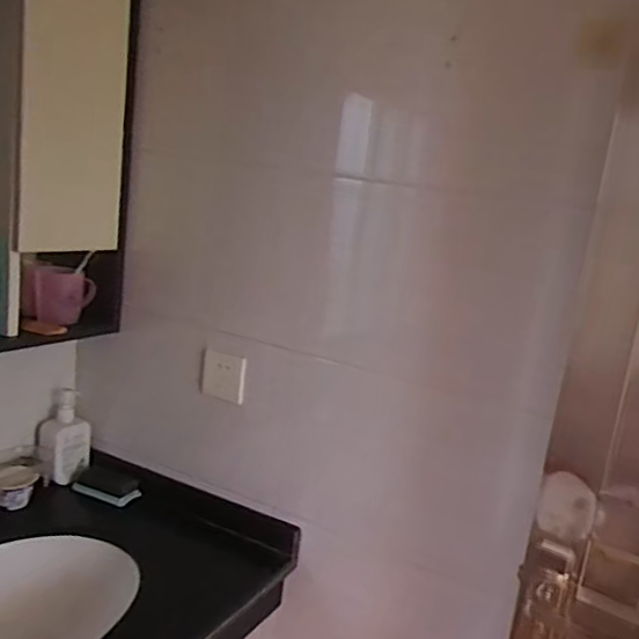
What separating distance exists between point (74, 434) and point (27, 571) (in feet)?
0.90

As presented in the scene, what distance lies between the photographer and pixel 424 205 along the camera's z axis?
2164mm

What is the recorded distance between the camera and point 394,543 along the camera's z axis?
1.38 m

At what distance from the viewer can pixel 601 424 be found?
2.600 ft

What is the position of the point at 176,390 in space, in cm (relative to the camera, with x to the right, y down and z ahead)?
(-31.7, 16.0, 152.2)

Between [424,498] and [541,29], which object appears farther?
[424,498]

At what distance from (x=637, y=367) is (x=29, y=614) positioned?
0.97 metres

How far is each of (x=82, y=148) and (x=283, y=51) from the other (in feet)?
1.49

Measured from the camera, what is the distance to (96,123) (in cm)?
122.9

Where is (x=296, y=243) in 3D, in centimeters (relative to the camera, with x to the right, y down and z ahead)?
(-5.2, -18.2, 163.6)

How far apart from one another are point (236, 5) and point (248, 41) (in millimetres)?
70

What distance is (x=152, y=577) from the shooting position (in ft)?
3.87

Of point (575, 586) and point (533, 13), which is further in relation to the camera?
point (533, 13)

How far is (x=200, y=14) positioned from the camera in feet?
4.33

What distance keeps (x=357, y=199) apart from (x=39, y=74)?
1.16 metres

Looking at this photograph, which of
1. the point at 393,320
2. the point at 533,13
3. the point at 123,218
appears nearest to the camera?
the point at 533,13

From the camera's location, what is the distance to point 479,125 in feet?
4.44

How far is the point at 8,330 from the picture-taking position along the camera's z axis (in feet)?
3.73

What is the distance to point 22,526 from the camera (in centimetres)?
122.4

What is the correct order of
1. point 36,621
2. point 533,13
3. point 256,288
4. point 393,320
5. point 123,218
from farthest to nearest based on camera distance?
point 393,320, point 256,288, point 123,218, point 533,13, point 36,621

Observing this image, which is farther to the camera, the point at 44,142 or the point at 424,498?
the point at 424,498

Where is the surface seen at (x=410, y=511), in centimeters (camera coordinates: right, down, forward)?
(18.8, 39.3, 136.6)

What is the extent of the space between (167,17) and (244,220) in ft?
1.44
